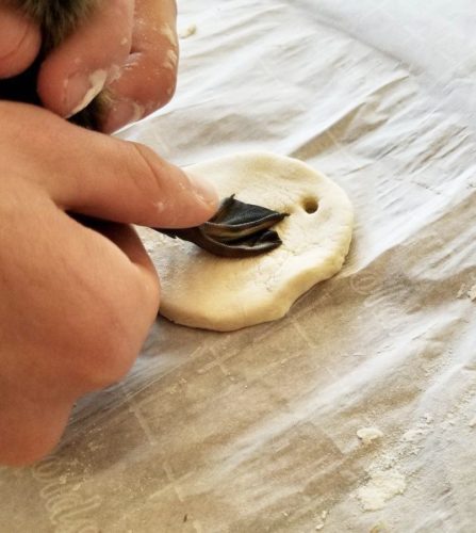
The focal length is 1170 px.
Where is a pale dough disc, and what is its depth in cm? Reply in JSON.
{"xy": [263, 274], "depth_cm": 37.8}
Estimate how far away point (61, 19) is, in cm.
30.0
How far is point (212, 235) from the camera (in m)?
0.383
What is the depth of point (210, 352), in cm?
36.7
